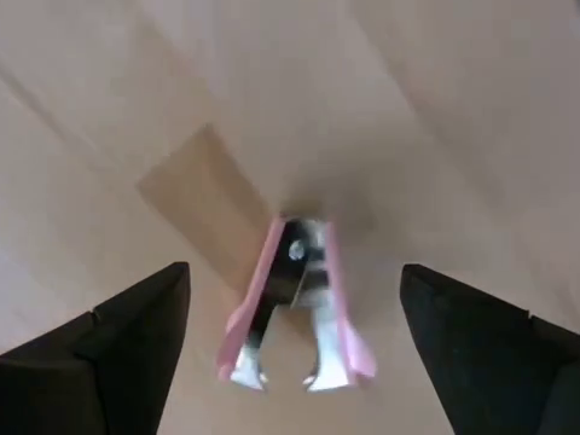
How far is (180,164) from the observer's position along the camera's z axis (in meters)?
0.117

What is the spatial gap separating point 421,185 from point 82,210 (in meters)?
0.107

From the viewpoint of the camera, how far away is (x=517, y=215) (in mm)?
132

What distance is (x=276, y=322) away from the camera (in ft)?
0.453

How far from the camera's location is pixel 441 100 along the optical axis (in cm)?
11.8

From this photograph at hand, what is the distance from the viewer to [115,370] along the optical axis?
0.205 feet

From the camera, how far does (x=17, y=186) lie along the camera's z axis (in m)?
0.115

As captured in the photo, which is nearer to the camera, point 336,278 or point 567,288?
point 336,278

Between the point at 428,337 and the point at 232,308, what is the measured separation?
66 millimetres

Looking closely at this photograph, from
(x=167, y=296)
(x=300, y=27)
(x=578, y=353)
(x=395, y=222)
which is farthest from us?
(x=395, y=222)

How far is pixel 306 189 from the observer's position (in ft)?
0.403

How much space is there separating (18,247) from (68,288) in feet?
0.067

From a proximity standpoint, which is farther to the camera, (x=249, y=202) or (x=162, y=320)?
(x=249, y=202)

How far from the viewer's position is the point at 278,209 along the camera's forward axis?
12.4 centimetres

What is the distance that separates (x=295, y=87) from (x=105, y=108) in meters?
0.055

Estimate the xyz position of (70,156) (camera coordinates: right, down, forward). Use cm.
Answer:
(-6.6, -1.8, 11.3)

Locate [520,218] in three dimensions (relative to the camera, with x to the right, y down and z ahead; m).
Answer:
(0.075, 0.000, 0.132)
